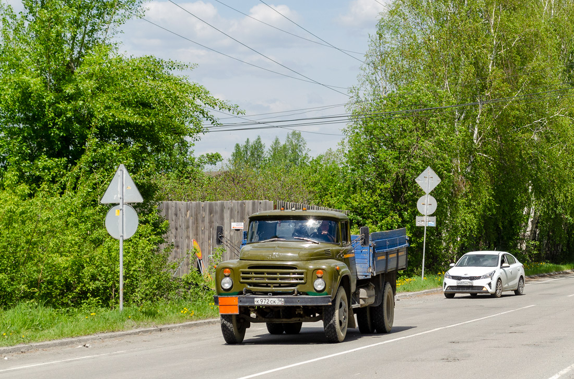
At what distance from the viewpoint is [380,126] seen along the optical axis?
95.4 feet

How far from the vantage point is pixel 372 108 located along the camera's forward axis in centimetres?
3086

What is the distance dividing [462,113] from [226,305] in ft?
80.2

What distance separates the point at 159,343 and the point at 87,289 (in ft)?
12.0

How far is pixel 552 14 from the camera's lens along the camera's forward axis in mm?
44788

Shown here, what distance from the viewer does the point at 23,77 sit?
18.3 m

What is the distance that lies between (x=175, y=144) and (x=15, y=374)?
522 inches

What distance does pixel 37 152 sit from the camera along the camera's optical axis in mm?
19714

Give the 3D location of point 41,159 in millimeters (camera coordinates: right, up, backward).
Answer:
(-6474, 784, -18947)

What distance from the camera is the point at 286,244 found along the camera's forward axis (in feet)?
42.0

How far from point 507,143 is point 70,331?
2611 centimetres

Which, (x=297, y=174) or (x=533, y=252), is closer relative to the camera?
(x=533, y=252)

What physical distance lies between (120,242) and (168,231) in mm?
6606

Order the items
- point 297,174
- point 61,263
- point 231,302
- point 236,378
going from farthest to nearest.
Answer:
point 297,174 → point 61,263 → point 231,302 → point 236,378

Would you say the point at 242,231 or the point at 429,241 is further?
the point at 429,241

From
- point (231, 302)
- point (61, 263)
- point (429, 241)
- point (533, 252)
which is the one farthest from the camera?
point (533, 252)

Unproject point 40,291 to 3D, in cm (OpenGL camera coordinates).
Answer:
(-528, -218, -1545)

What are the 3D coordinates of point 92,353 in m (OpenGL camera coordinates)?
(-3.22, -2.72, -11.90)

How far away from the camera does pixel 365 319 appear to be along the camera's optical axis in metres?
14.7

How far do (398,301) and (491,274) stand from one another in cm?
361

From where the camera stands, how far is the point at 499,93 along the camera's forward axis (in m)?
33.4

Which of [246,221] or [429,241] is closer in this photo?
[246,221]

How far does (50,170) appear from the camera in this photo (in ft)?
62.7
